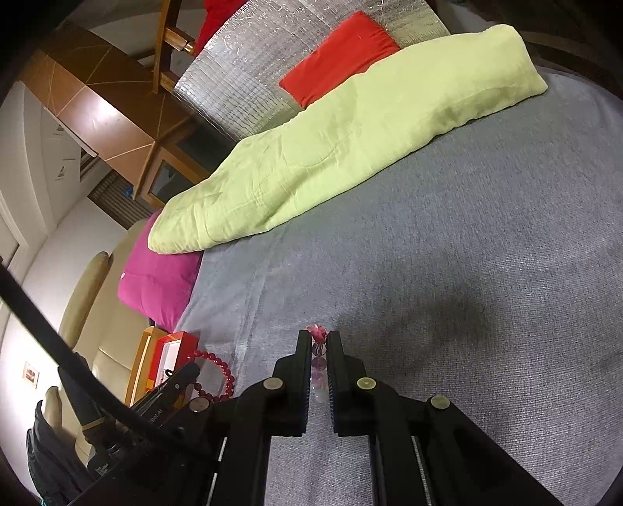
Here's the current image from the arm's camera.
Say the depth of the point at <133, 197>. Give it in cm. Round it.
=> 94 centimetres
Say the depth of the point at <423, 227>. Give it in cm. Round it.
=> 18 centimetres
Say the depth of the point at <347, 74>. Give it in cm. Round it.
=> 52 centimetres
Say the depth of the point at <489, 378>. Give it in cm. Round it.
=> 9 centimetres
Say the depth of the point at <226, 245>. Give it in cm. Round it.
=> 54 centimetres
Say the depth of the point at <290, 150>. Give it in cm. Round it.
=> 33 centimetres
